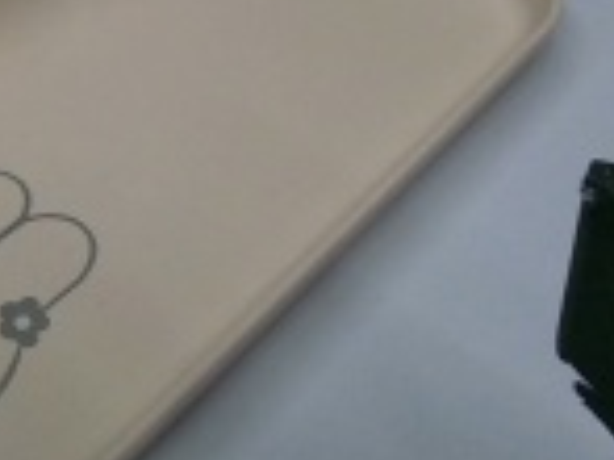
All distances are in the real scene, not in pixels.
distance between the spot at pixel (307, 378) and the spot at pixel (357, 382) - 1 centimetre
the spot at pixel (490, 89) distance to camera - 24 centimetres
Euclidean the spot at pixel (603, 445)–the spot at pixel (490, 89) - 9 centimetres
